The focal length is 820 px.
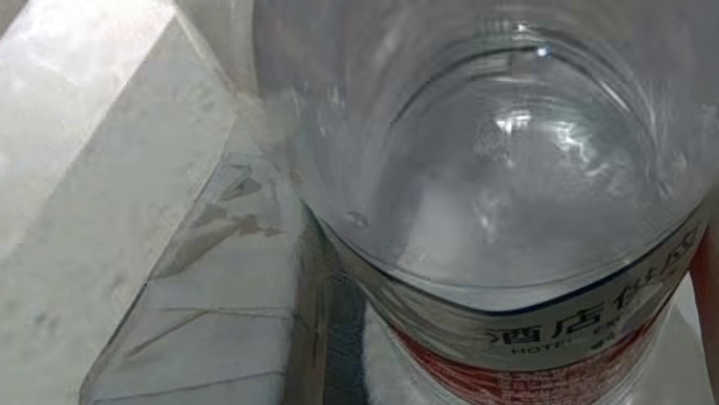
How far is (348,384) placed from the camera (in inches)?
7.98

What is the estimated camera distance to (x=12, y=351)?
0.722 feet

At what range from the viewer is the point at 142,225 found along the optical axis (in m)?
0.225

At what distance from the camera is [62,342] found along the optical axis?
218 mm

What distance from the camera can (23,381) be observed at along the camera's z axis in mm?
216

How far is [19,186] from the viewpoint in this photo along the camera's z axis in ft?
4.133
